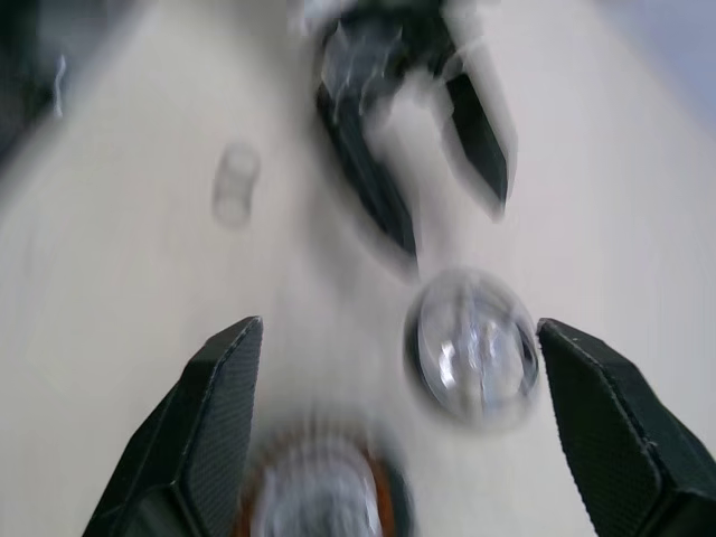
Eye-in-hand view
Measured from the camera, the spot at <253, 383> is 9.7 centimeters away.
Depth-wise, of the spot at <679, 446> and the spot at <319, 375>, the nearer is the spot at <679, 446>.
The spot at <228, 389> lies at roughly 8.0 centimeters from the camera.
From the look of it, the spot at <332, 369> is 18.8 centimeters from the camera.
From the camera's viewpoint, the farther of the spot at <223, 518> and the spot at <490, 131> is the spot at <490, 131>.
